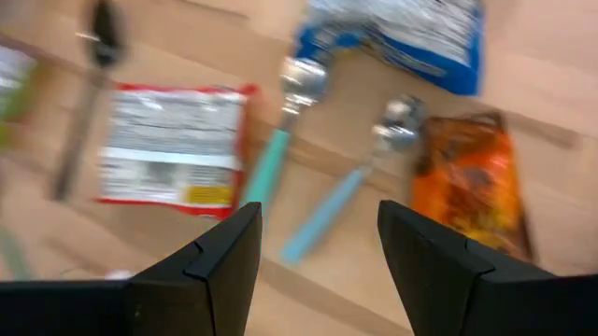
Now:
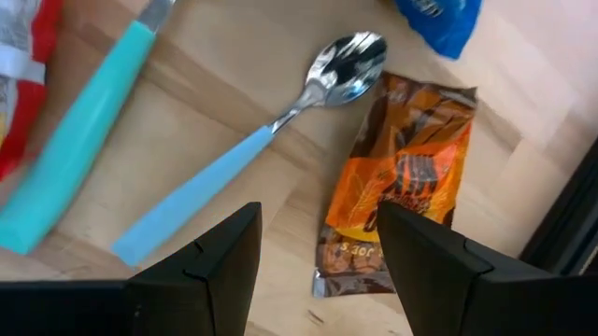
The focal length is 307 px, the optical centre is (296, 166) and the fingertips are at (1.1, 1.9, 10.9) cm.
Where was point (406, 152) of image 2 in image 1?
[457, 166]
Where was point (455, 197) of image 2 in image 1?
[520, 194]
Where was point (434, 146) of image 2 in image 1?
[478, 157]
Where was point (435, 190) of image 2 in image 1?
[496, 191]
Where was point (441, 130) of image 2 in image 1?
[477, 144]
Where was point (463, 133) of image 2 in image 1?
[500, 142]
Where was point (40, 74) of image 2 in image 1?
[242, 166]
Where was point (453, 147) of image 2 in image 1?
[496, 155]
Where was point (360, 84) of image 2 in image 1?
[412, 130]
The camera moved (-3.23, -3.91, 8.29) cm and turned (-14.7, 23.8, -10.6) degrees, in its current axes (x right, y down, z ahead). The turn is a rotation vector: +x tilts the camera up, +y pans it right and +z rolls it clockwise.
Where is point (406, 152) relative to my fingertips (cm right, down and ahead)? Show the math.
In image 1: (457, 166)
Lens distortion: small
With the camera's turn undone = (457, 166) rotated by (14.7, -23.8, 10.6) degrees = (323, 106)
Parallax in x = 323 - 406 = -83 px
Pixels from centre = 323 - 296 = 27 px
Depth = (focal length * move right - pixels from centre * move ahead) / parallax = (307 * (-3.23) - 27 * 8.29) / (-83) = (-991.61 - 223.83) / (-83) = -1215.44 / (-83) = 14.6 cm
Right of the camera = (x - centre x) * depth / focal length = (406 - 296) * 14.6 / 307 = 5.2 cm
Down from the camera = (y - centre y) * depth / focal length = (152 - 166) * 14.6 / 307 = -0.7 cm
From the fingertips = (right, down, depth) - fingertips = (5.2, -0.7, 14.6) - (1.1, 1.9, 10.9) = (4.1, -2.6, 3.7) cm
If I closed now, would that point be between the fingertips? no
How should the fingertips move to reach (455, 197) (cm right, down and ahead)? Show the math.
In image 1: (520, 194)
Lens distortion: small
With the camera's turn undone = (520, 194) rotated by (14.7, -23.8, 10.6) degrees = (362, 139)
Parallax in x = 362 - 455 = -93 px
Pixels from centre = 362 - 296 = 66 px
Depth = (focal length * move right - pixels from centre * move ahead) / parallax = (307 * (-3.23) - 66 * 8.29) / (-93) = (-991.61 - 547.14) / (-93) = -1538.75 / (-93) = 16.5 cm
Right of the camera = (x - centre x) * depth / focal length = (455 - 296) * 16.5 / 307 = 8.5 cm
Down from the camera = (y - centre y) * depth / focal length = (197 - 166) * 16.5 / 307 = 1.7 cm
From the fingertips = (right, down, depth) - fingertips = (8.5, 1.7, 16.5) - (1.1, 1.9, 10.9) = (7.4, -0.2, 5.6) cm
If I closed now, would that point be between the fingertips? no
